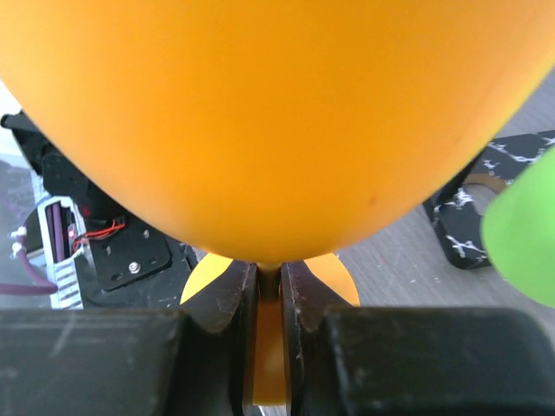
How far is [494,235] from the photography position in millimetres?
204

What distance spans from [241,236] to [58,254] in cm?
36.5

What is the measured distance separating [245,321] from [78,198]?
0.29 metres

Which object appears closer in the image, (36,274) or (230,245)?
(230,245)

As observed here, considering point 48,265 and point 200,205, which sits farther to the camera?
point 48,265

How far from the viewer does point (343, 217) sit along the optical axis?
0.07 m

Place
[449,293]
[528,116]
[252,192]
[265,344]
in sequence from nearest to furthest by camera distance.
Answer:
[252,192] → [265,344] → [449,293] → [528,116]

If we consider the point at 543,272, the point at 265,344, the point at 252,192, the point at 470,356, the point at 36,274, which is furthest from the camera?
the point at 36,274

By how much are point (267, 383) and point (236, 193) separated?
3.48 inches

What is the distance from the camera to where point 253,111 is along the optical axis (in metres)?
0.05

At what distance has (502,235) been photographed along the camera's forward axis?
19.8 cm

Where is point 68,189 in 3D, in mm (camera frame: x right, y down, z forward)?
(-177, -15, 296)

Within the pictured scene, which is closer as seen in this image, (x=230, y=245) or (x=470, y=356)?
(x=470, y=356)

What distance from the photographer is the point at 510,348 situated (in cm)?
3.2

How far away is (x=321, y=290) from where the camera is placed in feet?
0.31

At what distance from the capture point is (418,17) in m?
0.04

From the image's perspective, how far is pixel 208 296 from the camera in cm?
9.0

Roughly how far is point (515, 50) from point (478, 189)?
1.259ft

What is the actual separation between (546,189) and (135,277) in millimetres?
320

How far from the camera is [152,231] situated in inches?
14.28

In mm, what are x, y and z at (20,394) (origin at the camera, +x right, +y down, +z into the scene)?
(-22, 16, 30)

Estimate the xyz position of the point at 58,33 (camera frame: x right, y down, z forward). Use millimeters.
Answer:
(-28, -22, 45)

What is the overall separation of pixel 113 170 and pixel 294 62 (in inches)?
1.49
